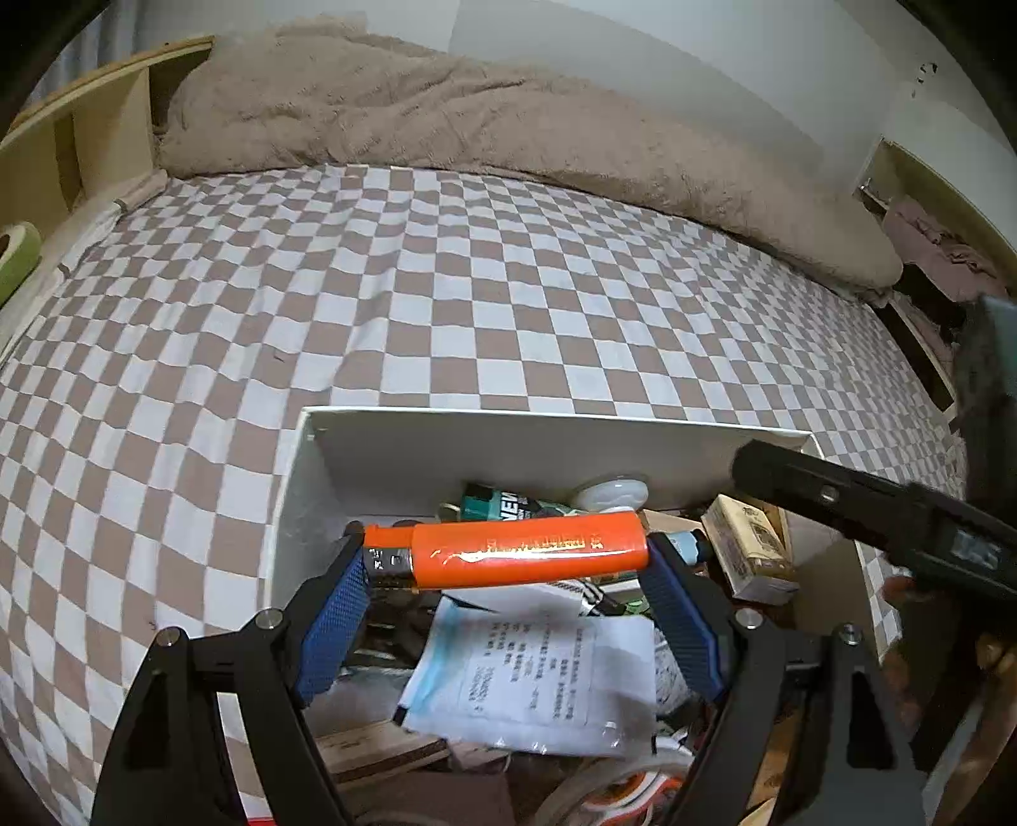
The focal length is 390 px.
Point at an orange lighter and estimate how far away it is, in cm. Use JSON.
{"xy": [527, 551], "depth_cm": 10.3}
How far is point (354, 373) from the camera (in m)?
0.299
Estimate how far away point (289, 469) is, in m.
0.131
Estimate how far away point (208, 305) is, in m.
0.294
